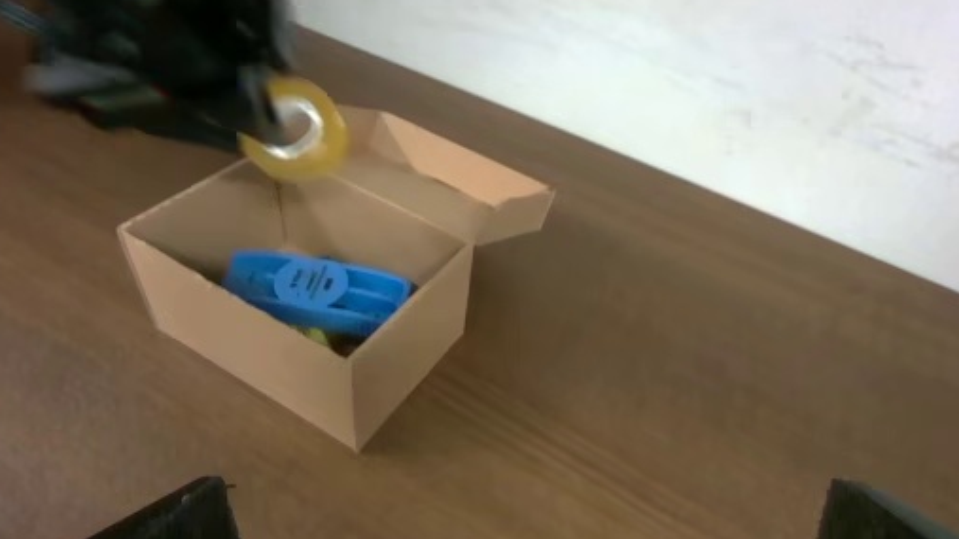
(1) To get the yellow tape roll near [297, 161] out of the picture by the shortest sideways route, do I slide it left or right?
Solution: Left.
(2) If you had to nudge the yellow tape roll near [297, 161] into the gripper's reach, which direction, left or right, in the camera frame would you nudge it?
Solution: Right.
